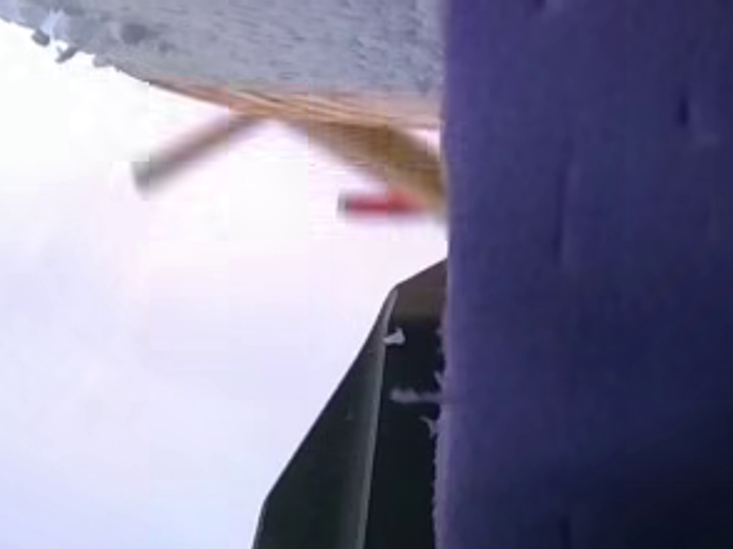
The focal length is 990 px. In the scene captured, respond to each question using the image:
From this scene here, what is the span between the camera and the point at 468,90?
0.164 ft

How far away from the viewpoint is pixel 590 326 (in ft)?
0.170

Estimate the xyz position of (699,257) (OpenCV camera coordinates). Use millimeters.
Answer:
(17, -1, 50)

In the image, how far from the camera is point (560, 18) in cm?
4.7

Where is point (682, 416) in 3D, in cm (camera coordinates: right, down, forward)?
(1.7, 0.8, 5.3)

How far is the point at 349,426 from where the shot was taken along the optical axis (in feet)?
0.240

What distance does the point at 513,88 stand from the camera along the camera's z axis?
0.049 m

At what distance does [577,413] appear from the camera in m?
0.053

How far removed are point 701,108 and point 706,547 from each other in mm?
26

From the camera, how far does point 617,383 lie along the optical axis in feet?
0.172

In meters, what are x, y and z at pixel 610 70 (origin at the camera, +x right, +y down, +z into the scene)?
(0.012, -0.010, 0.047)

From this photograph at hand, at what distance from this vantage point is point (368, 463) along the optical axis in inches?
2.74

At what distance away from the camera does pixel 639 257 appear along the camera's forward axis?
0.164ft
